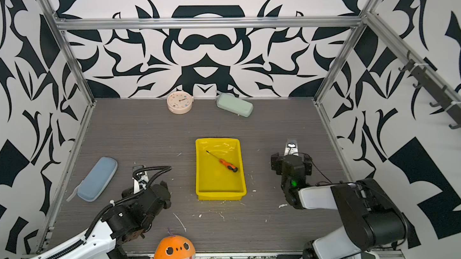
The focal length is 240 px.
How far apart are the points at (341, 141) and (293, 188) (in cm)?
53.1
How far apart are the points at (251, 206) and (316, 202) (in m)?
0.30
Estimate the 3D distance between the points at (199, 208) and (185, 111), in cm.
47.2
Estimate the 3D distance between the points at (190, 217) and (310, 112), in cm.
79.5
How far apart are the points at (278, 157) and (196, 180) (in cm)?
31.1
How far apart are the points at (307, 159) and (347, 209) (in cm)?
38.7
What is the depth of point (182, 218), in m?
0.86
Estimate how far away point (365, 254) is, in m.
0.74
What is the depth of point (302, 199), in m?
0.68
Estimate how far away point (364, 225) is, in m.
0.45
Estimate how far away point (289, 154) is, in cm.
82.0
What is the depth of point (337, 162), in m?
1.01
